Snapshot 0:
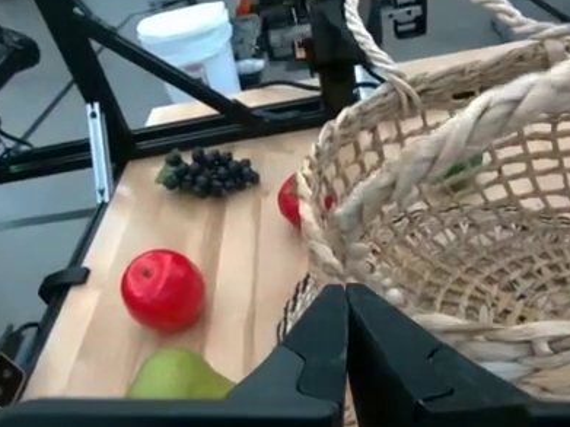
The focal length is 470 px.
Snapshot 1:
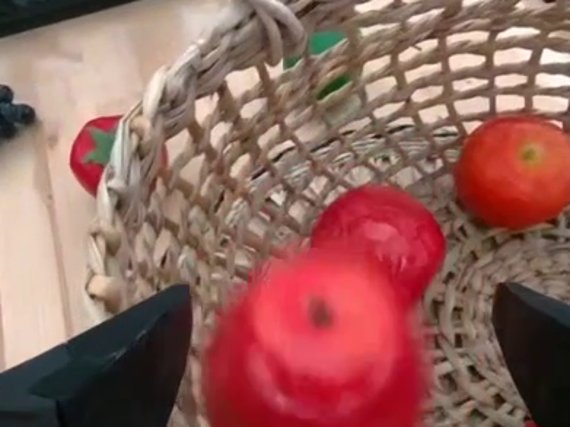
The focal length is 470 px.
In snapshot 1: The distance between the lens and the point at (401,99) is 28.6 centimetres.
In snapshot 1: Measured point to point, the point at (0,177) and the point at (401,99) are 32.2 centimetres apart.
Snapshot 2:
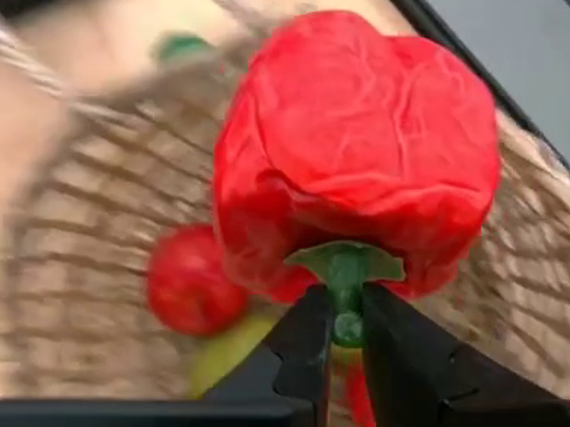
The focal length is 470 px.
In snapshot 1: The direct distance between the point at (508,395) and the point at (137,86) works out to 37.9 centimetres.
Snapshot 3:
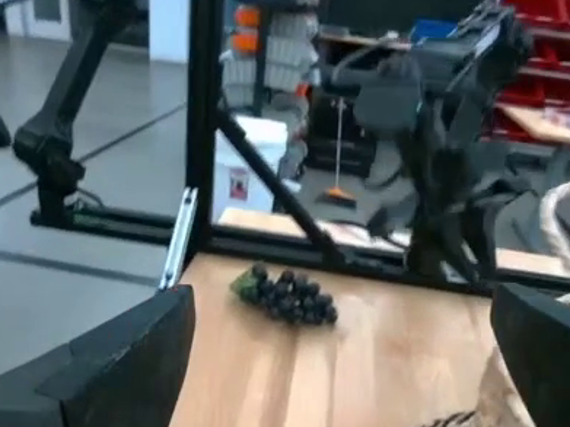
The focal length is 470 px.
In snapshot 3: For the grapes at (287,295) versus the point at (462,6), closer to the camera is the grapes at (287,295).
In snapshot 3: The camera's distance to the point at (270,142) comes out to 227.9 centimetres.
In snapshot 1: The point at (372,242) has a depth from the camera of 25.7 centimetres.
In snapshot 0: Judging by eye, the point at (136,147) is 76.7 centimetres from the camera.
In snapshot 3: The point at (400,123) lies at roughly 43.6 centimetres from the camera.
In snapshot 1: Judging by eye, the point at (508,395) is 26.7 centimetres from the camera.
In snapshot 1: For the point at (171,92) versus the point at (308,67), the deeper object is the point at (308,67).
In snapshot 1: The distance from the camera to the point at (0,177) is 38.9 centimetres.
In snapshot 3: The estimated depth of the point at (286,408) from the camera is 47.9 centimetres.
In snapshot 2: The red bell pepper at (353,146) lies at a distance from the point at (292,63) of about 2.3 centimetres.
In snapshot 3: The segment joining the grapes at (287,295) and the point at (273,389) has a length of 12.3 centimetres.
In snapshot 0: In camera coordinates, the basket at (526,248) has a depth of 45.6 centimetres.
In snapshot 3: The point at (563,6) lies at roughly 354.5 centimetres from the camera.
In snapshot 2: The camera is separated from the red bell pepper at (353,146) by 9.5 centimetres.
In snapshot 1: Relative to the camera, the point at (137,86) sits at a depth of 43.0 centimetres.
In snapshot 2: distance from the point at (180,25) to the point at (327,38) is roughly 46.9 centimetres
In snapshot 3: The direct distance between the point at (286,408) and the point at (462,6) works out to 409.3 centimetres.
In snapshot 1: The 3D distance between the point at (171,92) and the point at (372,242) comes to 14.0 centimetres.
